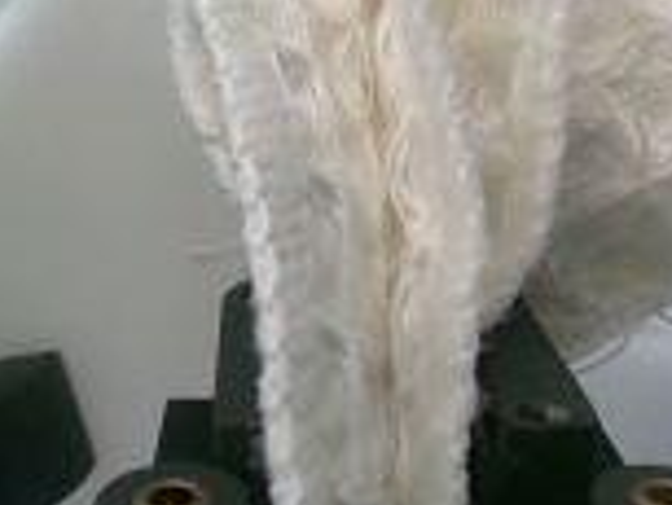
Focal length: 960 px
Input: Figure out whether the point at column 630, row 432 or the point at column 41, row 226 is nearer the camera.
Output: point at column 41, row 226
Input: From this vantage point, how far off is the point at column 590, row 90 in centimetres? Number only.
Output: 10.6
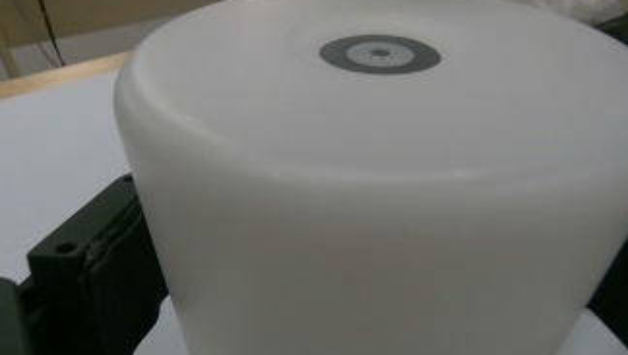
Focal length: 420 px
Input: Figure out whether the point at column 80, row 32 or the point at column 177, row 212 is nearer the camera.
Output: point at column 177, row 212
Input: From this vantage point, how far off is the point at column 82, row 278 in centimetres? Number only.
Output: 6.6
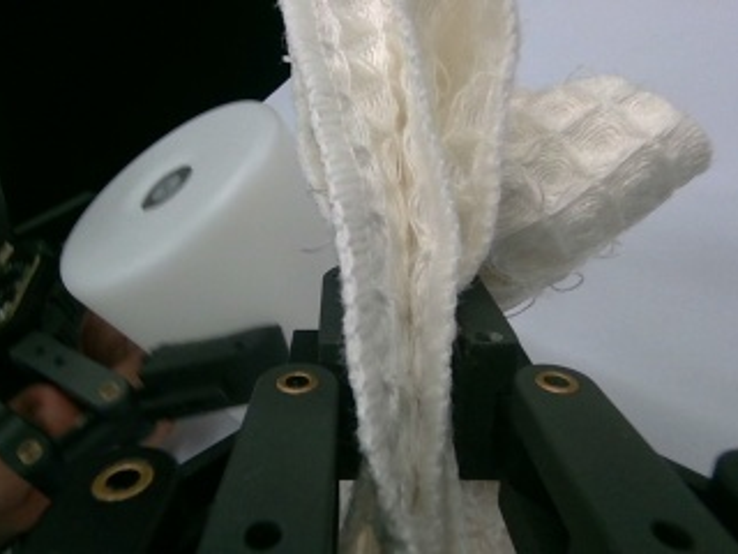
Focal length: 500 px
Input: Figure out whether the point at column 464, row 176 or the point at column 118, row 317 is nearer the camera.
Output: point at column 464, row 176
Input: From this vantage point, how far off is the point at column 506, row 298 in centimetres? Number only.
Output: 11.5
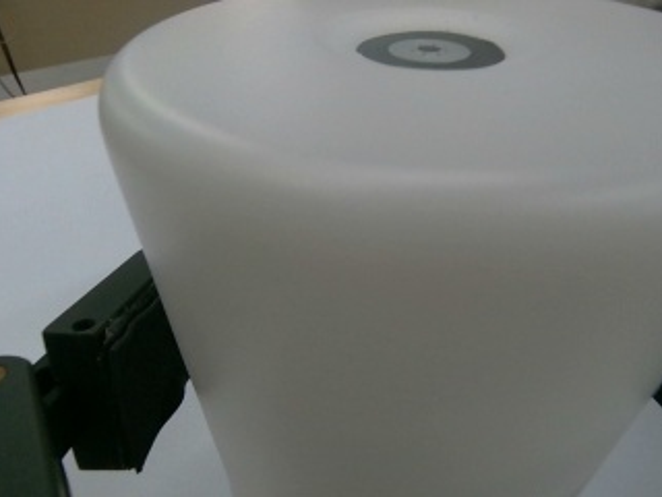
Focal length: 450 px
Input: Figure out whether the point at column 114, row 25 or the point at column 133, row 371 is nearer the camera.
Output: point at column 133, row 371
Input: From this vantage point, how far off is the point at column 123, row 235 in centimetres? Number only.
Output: 24.0
